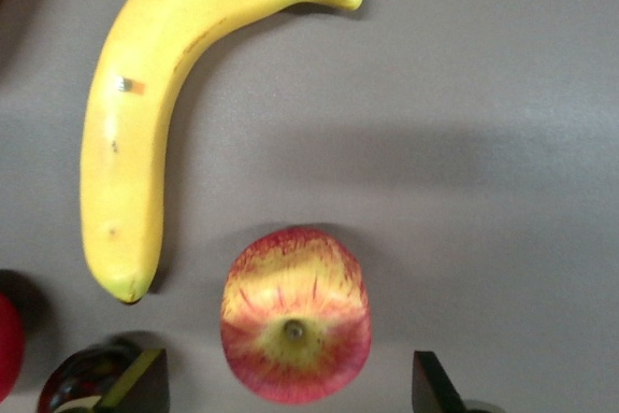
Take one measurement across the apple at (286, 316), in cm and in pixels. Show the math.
Actual span ≈ 6.1 cm
Edges: (220, 328), (368, 303)
Apparent span = √((368 - 220)² + (328 - 303)²) = 150 px
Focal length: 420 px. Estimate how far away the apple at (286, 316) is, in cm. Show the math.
Distance from the camera = focal length · actual span / apparent span = 420 · 6.1 / 150 = 17.1 cm
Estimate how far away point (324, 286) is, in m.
0.164
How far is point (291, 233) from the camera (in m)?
0.203
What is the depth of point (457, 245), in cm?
22.6
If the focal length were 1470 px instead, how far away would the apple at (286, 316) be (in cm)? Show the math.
Distance from the camera = focal length · actual span / apparent span = 1470 · 6.1 / 150 = 59.8 cm
